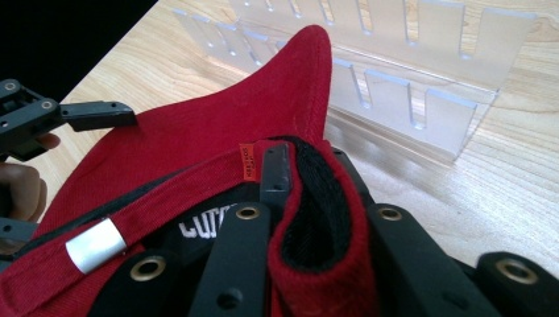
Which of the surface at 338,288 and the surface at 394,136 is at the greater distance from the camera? It's the surface at 394,136.
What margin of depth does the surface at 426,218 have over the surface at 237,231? 125 millimetres behind.
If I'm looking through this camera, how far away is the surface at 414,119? I'd estimate 189 millimetres.
